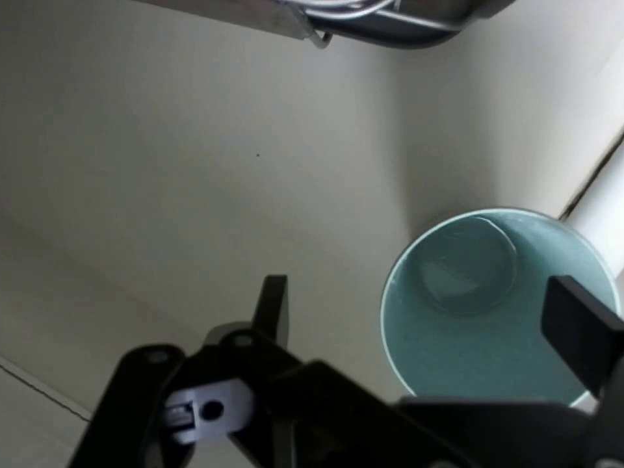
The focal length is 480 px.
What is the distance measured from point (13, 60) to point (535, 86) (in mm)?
341

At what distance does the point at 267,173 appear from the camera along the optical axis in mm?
313

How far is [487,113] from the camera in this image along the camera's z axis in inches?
11.11

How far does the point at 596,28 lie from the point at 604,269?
0.562 feet

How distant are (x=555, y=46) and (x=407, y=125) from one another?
0.305ft

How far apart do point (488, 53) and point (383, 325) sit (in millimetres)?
187

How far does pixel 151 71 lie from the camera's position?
0.316 metres

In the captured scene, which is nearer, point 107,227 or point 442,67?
point 442,67

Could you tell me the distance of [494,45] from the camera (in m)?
0.276

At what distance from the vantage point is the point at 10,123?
0.343 meters

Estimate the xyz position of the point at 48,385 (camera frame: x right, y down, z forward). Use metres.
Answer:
(-0.149, 0.086, 0.275)

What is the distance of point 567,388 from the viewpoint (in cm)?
18.3

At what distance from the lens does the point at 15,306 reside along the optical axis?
0.309 meters

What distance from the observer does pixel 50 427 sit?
0.834 ft

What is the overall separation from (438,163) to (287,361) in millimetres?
215

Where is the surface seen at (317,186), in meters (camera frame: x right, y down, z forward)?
(0.004, -0.031, 0.308)

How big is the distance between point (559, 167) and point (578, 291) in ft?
0.547

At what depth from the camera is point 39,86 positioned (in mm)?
333

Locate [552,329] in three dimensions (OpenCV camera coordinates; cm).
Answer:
(7.8, 3.1, 15.1)

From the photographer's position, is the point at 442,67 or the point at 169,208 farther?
the point at 169,208

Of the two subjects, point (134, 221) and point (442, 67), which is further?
point (134, 221)
